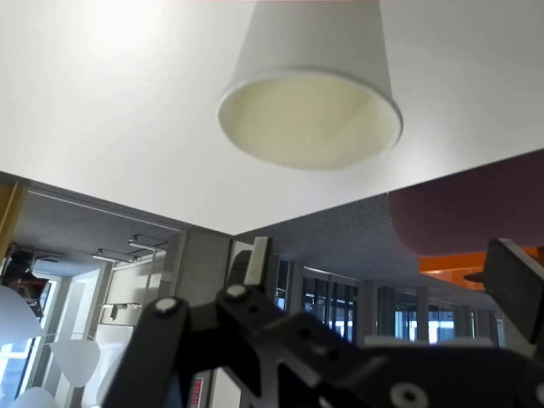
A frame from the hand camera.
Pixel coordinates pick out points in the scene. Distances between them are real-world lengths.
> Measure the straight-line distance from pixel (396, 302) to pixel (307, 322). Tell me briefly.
Close to 5.385m.
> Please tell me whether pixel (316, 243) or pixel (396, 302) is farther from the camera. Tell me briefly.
Pixel (396, 302), I'd say.
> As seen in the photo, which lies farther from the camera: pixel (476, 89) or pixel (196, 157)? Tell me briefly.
Farther: pixel (196, 157)
